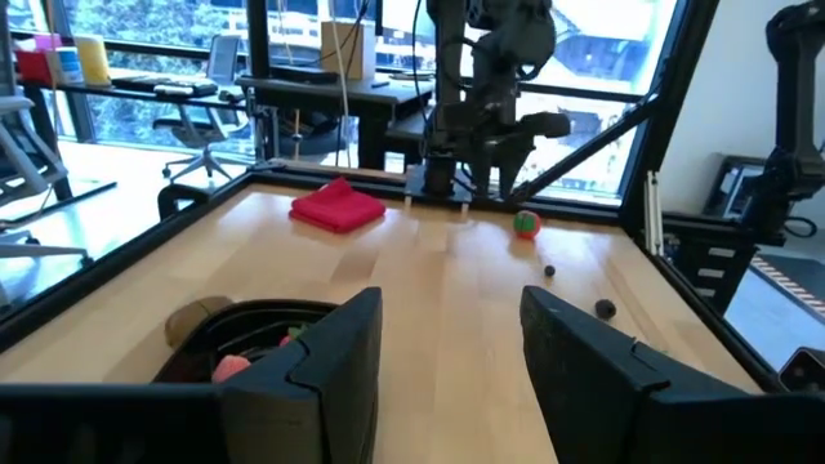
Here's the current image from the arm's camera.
The tray @ 232,348 right of the gripper?
(a) No (b) Yes
a
Using the camera on the wrist, should the hand be nudged up or down to point right at the tray @ 232,348?
(a) down (b) up
a
Teleop check — nudging the hand 12 centimetres forward, would it still be short of the tray @ 232,348?
(a) Yes (b) No
a
